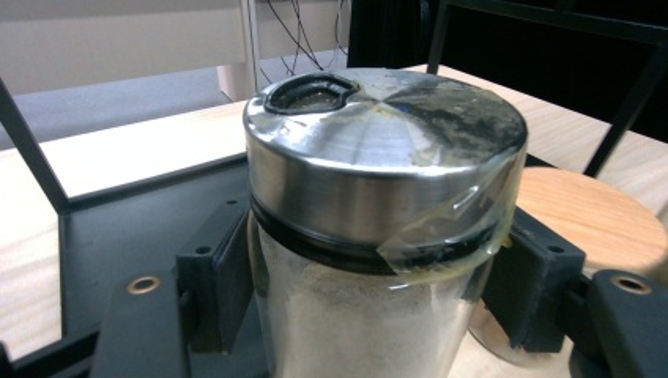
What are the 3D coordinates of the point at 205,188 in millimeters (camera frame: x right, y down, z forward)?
(-120, -1, 321)

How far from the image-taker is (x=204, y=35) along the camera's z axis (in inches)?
67.64

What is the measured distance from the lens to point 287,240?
0.066 metres

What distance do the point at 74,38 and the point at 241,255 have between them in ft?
5.990

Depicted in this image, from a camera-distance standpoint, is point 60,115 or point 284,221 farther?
point 60,115

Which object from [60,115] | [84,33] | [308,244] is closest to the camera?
[308,244]

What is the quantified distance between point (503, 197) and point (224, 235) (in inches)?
2.30

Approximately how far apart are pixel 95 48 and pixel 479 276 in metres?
1.874

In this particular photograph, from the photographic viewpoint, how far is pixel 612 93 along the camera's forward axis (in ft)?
2.213

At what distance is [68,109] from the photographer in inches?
82.56

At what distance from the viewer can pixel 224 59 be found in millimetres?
1837

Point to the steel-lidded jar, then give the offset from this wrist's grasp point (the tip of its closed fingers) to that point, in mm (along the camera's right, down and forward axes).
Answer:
[378,158], offset (-2, -12, -59)

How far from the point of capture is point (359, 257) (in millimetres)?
61

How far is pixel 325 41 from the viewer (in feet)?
7.117

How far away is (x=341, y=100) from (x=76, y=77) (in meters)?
1.863

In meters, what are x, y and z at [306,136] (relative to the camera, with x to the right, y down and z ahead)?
(-0.005, -0.010, 0.061)

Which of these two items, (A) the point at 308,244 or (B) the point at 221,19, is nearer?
(A) the point at 308,244

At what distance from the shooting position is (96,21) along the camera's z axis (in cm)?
144.1
